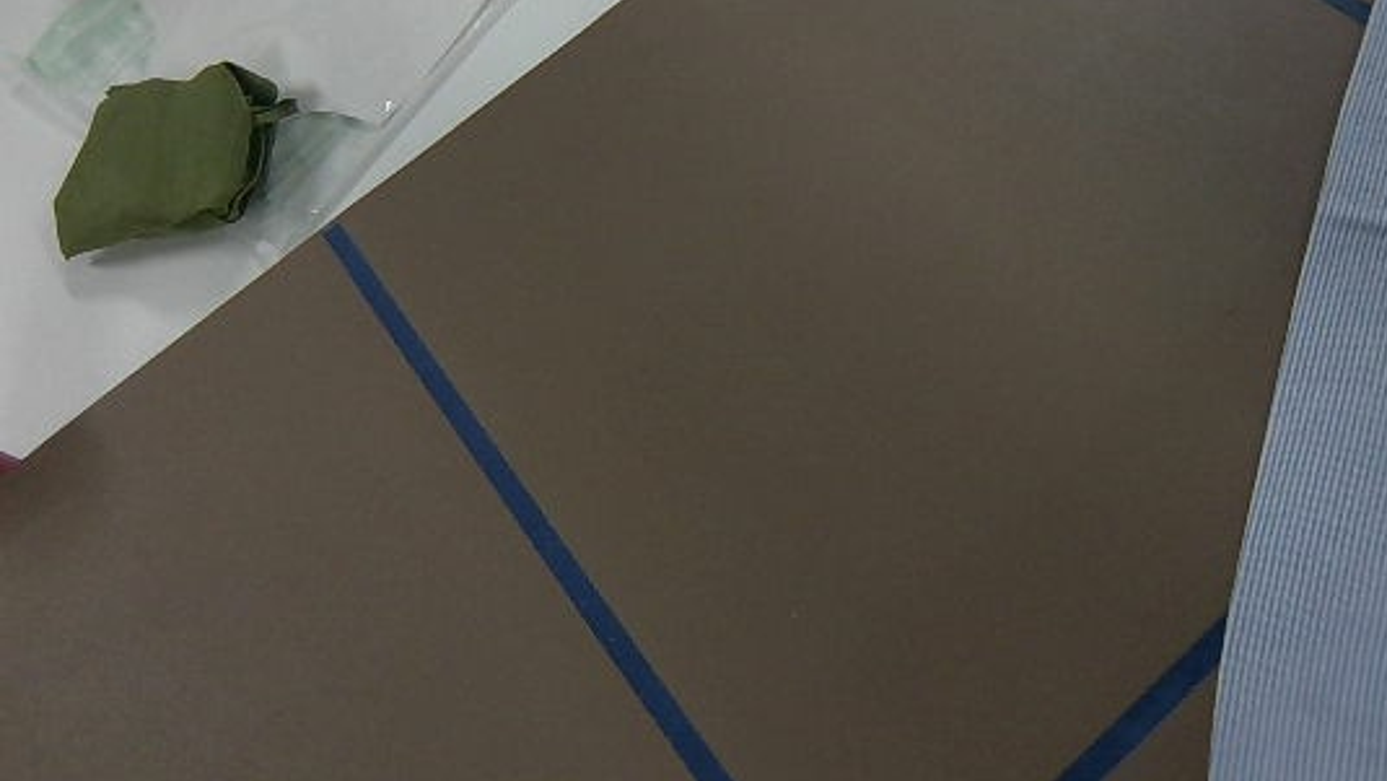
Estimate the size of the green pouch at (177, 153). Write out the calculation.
Physical size ≈ 12.6 cm
Edges: (66, 176), (276, 133)
Size in the image = sqrt((276 - 66)^2 + (176 - 133)^2) = 214 px
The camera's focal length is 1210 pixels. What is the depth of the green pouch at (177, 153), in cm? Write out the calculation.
Distance from the camera = focal length * physical size / size in the image = 1210 * 12.6 / 214 = 71.2 cm
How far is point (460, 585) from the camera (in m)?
0.477
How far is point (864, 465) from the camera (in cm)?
46.7
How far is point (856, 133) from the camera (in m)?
0.541
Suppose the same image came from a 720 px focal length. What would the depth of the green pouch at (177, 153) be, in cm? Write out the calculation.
Distance from the camera = focal length * physical size / size in the image = 720 * 12.6 / 214 = 42.4 cm
